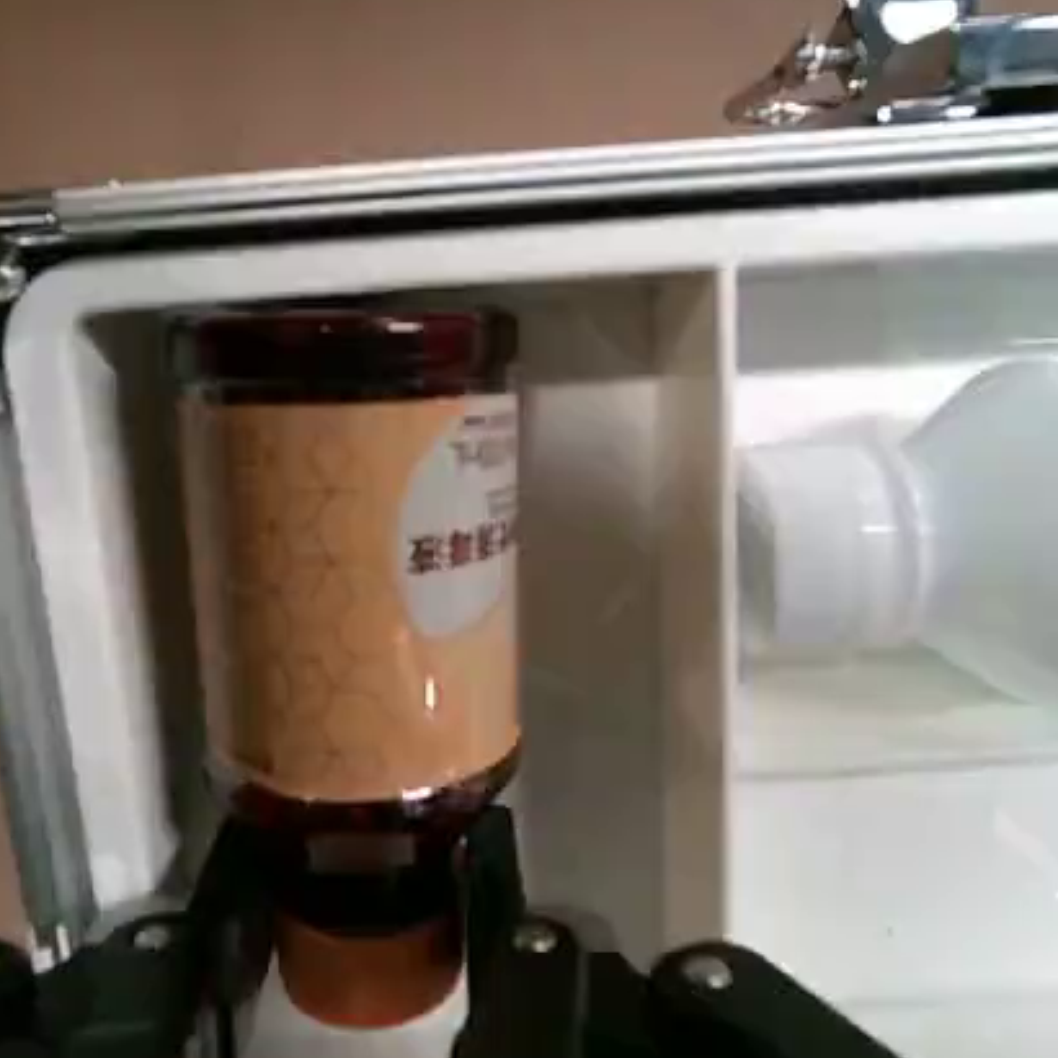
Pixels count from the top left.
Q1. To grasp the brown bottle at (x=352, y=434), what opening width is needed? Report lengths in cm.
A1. ~3.8 cm

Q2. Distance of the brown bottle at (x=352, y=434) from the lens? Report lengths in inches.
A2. ~4.1 in

